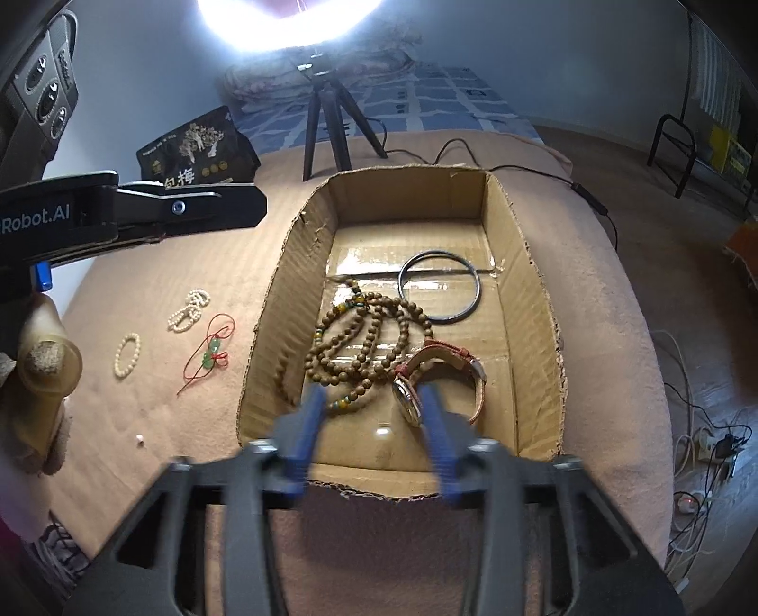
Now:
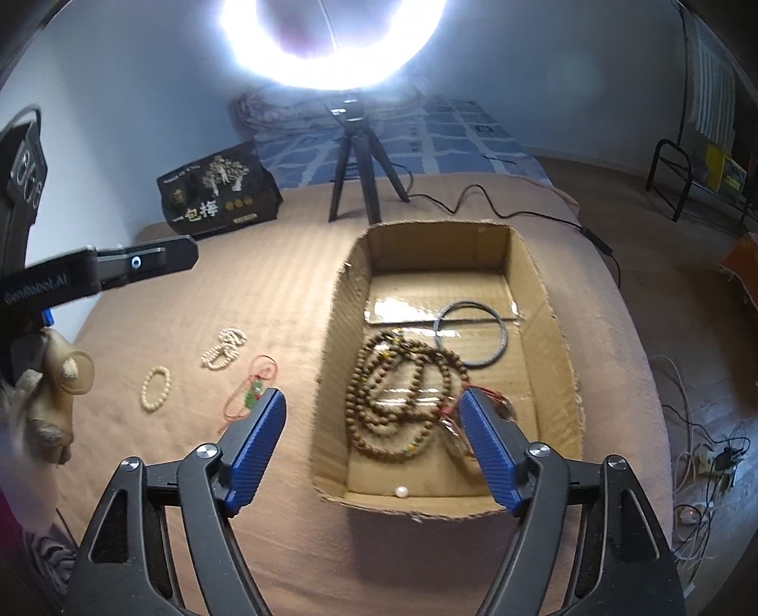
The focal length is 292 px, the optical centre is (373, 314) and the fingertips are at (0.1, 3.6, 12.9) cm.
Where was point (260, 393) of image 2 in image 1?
[217, 353]
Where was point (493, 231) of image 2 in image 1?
[467, 176]
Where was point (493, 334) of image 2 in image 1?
[466, 287]
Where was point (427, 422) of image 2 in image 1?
[380, 382]
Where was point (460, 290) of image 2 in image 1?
[432, 240]
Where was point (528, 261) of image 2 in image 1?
[505, 205]
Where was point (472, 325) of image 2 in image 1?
[441, 276]
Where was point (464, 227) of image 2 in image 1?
[434, 172]
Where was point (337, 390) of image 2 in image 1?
[282, 344]
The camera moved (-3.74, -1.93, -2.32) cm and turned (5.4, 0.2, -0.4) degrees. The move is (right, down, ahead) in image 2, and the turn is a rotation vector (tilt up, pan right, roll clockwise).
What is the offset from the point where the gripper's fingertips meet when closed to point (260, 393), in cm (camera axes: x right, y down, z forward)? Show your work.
Match in image 1: (217, 353)
Lens distortion: too large to triangulate
Estimated depth ~ 26.5 cm
Right of the camera ~ -11.1 cm
Down from the camera ~ 7.7 cm
From the fingertips = (right, down, depth) - fingertips = (-11.1, 7.7, 26.5) - (0.1, 3.6, 12.9) = (-11.2, 4.1, 13.6) cm
Between the fingers? no
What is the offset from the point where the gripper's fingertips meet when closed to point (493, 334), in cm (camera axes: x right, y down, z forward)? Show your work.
Match in image 1: (466, 287)
Lens distortion: too large to triangulate
Estimated depth ~ 26.2 cm
Right of the camera ~ 11.5 cm
Down from the camera ~ 1.9 cm
From the fingertips = (right, down, depth) - fingertips = (11.5, 1.9, 26.2) - (0.1, 3.6, 12.9) = (11.4, -1.7, 13.3) cm
Between the fingers? no
